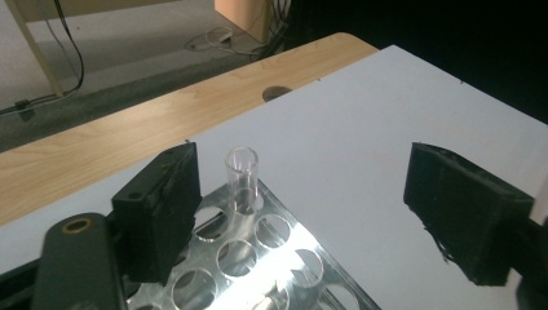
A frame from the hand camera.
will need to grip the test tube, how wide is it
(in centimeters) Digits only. 1.4
